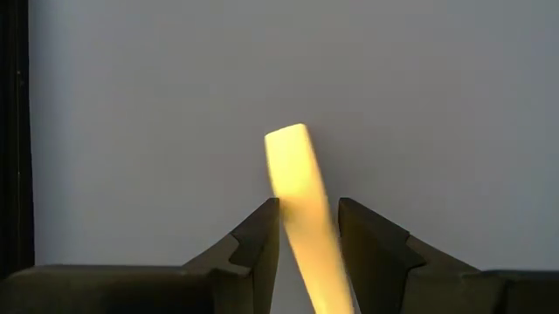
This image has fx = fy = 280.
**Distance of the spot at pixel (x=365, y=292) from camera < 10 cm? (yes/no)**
yes

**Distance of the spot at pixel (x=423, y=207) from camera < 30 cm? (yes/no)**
yes

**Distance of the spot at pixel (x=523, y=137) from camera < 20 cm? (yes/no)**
yes

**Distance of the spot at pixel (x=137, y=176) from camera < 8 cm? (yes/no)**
no

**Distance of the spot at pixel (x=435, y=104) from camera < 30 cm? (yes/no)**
yes

